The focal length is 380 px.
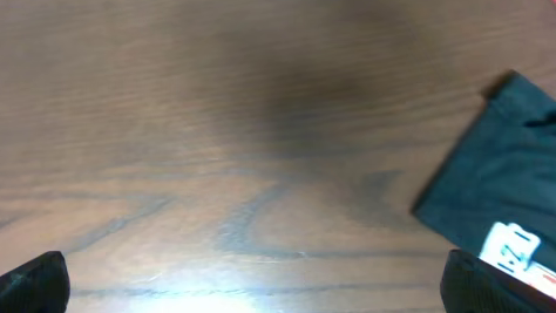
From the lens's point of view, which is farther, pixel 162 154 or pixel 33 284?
pixel 162 154

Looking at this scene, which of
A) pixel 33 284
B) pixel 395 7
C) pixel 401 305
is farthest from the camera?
pixel 395 7

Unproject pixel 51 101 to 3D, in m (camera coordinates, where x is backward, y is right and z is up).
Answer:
(-0.273, -0.171, 0.041)

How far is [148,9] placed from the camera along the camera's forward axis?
0.931ft

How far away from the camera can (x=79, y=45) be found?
10.99 inches

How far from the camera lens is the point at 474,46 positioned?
0.919ft

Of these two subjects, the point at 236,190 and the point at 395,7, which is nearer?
the point at 236,190

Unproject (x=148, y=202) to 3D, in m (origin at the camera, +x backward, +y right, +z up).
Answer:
(-0.263, -0.091, -0.032)

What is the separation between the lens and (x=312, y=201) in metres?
0.263

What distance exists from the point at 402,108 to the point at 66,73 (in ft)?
0.822

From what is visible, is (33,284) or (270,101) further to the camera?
(270,101)

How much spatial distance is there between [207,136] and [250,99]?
0.136 ft

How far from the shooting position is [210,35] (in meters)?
0.281

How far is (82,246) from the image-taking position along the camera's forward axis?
258 millimetres

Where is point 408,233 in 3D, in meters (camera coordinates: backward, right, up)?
(-0.260, 0.086, -0.051)

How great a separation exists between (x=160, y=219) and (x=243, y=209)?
0.192ft

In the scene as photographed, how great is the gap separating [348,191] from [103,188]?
17.2 cm

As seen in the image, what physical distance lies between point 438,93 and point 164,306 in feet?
0.784

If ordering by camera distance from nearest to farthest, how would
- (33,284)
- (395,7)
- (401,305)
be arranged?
(33,284) < (401,305) < (395,7)

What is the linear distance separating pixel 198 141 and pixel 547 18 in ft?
0.876

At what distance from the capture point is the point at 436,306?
25.4 cm

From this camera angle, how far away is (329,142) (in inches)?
10.61

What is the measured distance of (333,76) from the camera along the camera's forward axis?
27.7 cm
